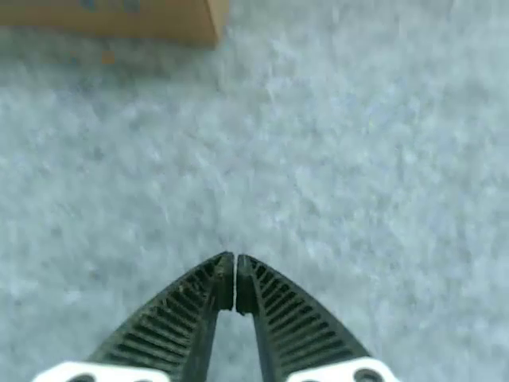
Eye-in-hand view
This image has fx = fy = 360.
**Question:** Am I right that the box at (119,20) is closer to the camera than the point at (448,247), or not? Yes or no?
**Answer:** no

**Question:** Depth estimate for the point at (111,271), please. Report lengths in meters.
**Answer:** 0.154 meters

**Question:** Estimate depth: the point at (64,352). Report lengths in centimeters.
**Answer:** 14.5 centimeters

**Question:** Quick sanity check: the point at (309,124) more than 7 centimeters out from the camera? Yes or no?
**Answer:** yes

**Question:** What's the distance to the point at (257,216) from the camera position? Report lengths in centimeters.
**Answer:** 15.7 centimeters

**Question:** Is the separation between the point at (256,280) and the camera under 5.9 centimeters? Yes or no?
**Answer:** no

